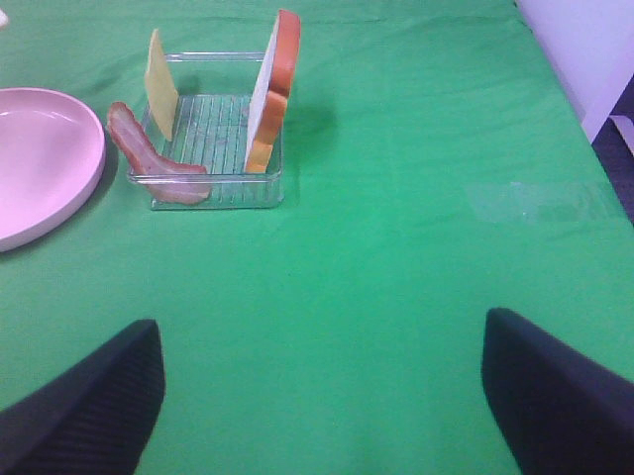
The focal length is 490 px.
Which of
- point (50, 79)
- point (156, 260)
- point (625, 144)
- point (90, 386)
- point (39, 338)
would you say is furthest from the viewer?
point (625, 144)

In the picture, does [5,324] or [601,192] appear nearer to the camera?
[5,324]

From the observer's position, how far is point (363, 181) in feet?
1.60

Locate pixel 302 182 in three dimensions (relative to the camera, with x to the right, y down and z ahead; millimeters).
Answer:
(-14, -37, 485)

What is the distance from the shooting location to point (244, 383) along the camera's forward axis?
357 mm

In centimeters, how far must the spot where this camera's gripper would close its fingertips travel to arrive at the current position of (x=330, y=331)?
26.9

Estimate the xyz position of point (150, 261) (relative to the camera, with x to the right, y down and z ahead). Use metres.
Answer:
(-0.142, 0.035, 0.422)

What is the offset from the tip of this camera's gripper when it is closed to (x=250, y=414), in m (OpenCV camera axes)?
(-0.046, 0.102, 0.223)

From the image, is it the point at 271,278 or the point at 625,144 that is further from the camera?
the point at 625,144

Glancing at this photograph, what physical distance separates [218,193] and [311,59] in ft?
0.82

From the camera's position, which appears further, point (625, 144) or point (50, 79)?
point (625, 144)

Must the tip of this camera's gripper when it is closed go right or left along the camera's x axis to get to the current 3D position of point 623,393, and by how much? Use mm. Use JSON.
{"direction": "right", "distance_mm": 49}

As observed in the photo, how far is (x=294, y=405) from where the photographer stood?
348 millimetres

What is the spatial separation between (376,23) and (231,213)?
0.38 meters

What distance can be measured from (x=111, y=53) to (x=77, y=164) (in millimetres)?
204

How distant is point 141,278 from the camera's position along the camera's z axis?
16.19 inches

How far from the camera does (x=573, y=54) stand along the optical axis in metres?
0.66

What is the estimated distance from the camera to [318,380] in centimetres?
35.9

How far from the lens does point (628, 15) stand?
567 millimetres

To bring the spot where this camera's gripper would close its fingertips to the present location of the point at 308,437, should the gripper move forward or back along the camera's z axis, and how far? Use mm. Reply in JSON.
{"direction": "forward", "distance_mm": 214}

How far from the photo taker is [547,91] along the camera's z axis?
0.59 m

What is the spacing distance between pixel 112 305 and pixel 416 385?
242 mm

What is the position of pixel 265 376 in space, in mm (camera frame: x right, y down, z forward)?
(-37, 113, 360)

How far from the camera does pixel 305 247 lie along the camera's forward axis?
0.43 m

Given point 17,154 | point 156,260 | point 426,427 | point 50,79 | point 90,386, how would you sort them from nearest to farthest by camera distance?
point 90,386, point 426,427, point 156,260, point 17,154, point 50,79

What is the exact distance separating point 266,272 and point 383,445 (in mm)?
161

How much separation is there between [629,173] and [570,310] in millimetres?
1401
